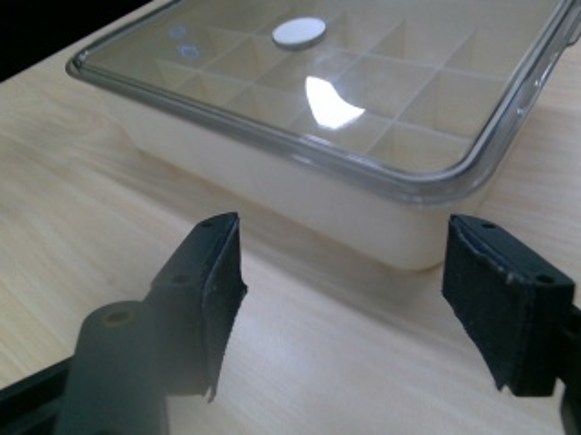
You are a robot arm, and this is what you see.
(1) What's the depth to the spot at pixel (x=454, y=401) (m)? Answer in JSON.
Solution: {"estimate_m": 0.167}
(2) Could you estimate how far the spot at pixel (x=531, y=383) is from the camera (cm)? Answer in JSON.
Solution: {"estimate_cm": 7.1}
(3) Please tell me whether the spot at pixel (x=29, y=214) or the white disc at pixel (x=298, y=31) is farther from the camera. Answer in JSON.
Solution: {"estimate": "spot at pixel (x=29, y=214)"}
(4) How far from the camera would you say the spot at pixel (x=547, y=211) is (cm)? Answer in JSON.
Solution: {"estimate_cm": 22.3}
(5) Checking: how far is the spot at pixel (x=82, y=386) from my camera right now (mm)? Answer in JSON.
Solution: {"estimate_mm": 53}
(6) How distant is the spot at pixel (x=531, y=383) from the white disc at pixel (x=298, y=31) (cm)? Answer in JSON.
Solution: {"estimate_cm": 24.1}
